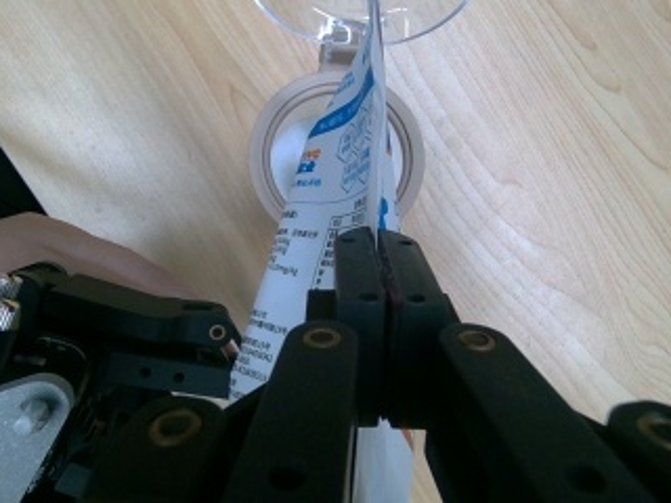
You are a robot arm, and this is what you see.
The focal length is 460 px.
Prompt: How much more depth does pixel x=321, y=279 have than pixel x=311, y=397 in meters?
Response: 0.084

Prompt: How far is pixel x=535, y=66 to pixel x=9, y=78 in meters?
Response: 0.337

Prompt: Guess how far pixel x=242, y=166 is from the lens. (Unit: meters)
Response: 0.291

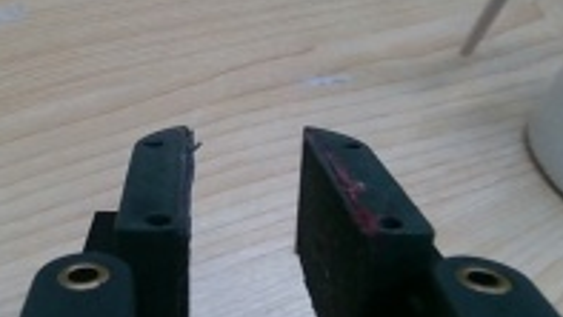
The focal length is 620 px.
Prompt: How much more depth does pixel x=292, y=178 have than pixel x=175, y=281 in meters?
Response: 0.119

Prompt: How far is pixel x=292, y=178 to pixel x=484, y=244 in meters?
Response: 0.059

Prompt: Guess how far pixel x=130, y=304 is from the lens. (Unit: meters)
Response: 0.064

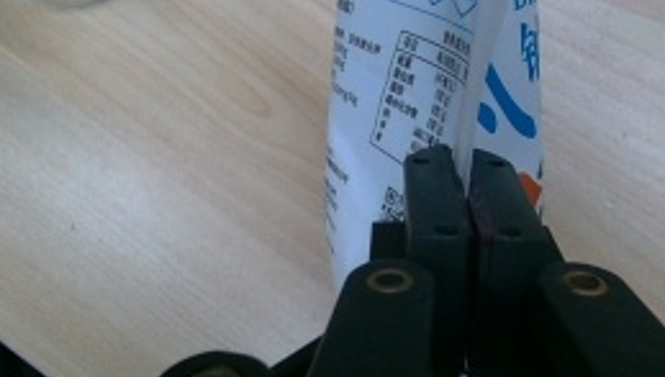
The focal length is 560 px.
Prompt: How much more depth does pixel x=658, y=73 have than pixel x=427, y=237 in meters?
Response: 0.127

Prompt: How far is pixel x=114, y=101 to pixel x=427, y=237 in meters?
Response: 0.197

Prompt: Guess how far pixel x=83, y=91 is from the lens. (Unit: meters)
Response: 0.243

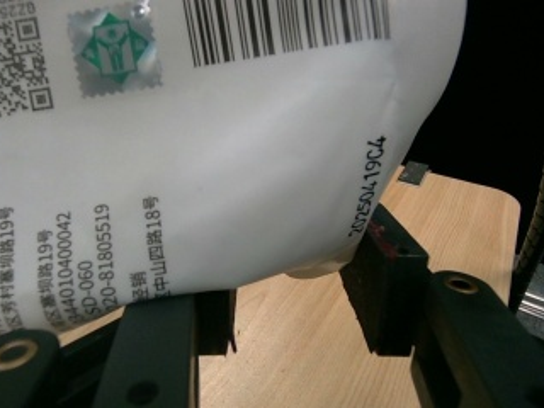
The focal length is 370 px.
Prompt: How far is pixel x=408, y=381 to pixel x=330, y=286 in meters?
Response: 0.074

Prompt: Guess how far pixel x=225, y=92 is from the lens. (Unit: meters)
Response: 0.055

